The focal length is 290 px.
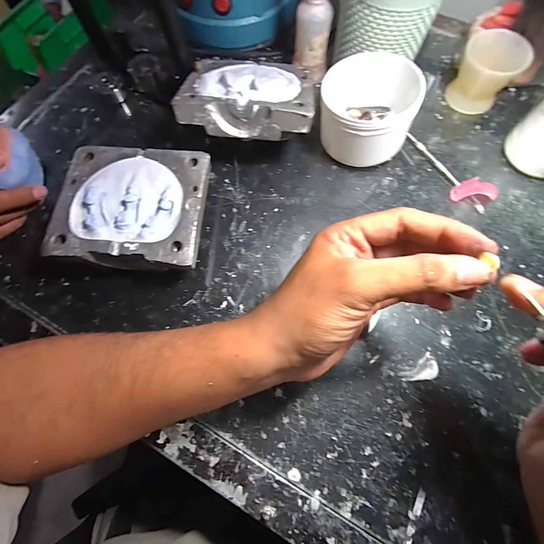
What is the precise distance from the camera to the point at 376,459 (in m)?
0.224

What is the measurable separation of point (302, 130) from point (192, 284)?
0.175m

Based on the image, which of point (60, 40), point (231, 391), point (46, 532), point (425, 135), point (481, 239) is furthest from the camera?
point (46, 532)

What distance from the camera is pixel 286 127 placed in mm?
262

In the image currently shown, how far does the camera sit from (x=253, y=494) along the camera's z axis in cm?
21.8

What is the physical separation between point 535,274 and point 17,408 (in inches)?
16.71

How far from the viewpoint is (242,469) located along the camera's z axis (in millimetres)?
224

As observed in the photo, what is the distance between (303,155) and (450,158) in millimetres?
164

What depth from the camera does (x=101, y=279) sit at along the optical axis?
0.898 ft

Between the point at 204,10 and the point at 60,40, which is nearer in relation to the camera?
the point at 204,10

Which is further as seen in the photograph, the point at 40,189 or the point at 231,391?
the point at 40,189

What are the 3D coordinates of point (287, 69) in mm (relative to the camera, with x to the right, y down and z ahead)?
(16, -216, 305)

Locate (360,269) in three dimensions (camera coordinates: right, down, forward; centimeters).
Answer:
(4.6, -0.1, 14.8)

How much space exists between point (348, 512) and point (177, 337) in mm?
185

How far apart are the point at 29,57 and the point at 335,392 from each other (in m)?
0.655

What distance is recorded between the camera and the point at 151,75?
0.343 m

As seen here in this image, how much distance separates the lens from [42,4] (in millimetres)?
452

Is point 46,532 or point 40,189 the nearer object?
point 40,189

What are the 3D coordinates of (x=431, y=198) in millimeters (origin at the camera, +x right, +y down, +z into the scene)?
(169, -78, 304)

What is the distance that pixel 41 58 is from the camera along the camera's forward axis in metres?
0.410

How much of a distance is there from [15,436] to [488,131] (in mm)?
502

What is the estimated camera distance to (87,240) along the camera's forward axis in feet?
0.799

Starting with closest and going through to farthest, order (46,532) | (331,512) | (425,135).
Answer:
(331,512) < (425,135) < (46,532)
